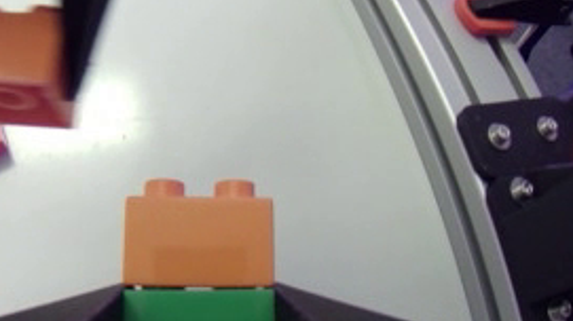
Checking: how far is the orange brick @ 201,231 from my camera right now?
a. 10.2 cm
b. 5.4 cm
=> a
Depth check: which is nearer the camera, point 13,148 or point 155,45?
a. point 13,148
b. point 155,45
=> a
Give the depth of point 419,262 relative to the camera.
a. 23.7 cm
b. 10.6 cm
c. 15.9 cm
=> a
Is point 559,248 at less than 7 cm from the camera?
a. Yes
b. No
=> b
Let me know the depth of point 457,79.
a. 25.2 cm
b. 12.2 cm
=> a
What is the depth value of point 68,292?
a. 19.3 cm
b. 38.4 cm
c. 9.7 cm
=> a
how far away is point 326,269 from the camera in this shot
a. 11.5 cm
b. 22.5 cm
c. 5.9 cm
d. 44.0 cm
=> b
